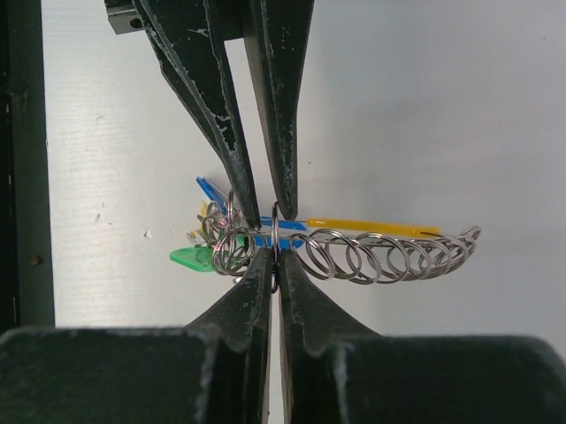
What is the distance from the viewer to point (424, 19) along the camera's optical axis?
0.315 metres

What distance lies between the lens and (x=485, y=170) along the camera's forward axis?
31.1cm

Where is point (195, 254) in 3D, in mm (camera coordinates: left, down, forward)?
(66, 32, 285)

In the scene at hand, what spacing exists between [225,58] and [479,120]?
273 millimetres

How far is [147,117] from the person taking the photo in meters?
0.290

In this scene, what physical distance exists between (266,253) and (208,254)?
16.2cm

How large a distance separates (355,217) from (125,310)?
0.616 feet

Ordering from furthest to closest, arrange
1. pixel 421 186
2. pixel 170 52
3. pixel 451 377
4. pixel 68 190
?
pixel 421 186
pixel 68 190
pixel 170 52
pixel 451 377

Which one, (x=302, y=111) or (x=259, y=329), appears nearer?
(x=259, y=329)

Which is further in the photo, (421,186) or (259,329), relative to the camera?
(421,186)

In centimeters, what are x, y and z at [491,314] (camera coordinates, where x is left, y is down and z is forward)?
(-16.7, 8.3, 30.4)

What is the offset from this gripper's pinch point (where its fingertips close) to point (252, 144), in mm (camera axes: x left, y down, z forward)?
(21, -70, 146)

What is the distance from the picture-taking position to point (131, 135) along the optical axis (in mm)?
288

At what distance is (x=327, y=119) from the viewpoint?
0.302 m

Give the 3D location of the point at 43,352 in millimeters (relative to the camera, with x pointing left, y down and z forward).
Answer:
(21, 12, 32)

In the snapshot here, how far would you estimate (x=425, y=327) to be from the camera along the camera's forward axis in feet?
0.981

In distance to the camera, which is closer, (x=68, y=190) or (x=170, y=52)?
(x=170, y=52)

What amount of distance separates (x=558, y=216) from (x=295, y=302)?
1.042ft

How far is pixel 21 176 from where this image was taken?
0.291 metres

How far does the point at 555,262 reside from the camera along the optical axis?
0.312 m

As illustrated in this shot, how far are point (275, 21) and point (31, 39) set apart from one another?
0.282 metres

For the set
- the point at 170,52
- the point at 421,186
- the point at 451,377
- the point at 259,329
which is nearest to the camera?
the point at 451,377

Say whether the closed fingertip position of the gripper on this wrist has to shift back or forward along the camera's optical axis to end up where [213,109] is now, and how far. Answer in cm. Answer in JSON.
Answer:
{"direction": "back", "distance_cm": 3.6}

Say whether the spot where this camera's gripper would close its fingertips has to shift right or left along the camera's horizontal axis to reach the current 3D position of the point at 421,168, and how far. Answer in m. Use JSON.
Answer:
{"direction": "right", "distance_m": 0.114}

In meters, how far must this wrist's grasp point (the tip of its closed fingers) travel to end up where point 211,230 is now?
0.143

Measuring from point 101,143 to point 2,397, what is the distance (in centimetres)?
28.8

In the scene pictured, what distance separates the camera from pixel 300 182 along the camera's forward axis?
29.7cm
